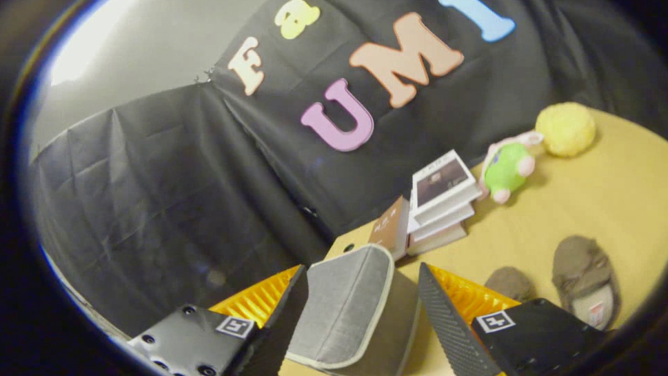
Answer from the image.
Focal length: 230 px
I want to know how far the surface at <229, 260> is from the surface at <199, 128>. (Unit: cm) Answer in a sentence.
The straight-line distance between the surface at <229, 260> and the surface at <199, 128> is 77.9 cm.
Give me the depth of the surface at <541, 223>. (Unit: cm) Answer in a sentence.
Relative to the camera, the surface at <541, 223> sits at a depth of 29.9 cm.
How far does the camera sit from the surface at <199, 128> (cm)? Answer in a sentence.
From the viewpoint of this photo, the surface at <199, 128> is 102.8 cm away.
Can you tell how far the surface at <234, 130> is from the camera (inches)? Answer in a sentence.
Relative to the camera, the surface at <234, 130> sits at a depth of 44.0 in.
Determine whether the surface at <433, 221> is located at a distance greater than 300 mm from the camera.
Yes.
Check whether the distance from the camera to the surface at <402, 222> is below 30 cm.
No.
